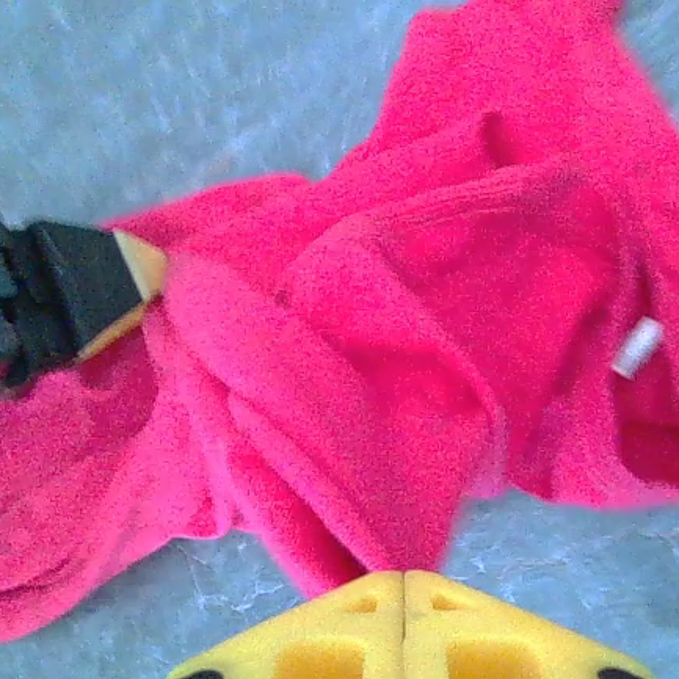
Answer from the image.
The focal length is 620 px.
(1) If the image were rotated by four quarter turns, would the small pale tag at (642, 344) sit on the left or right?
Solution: right
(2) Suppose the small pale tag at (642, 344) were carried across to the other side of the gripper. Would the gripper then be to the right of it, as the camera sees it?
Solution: yes
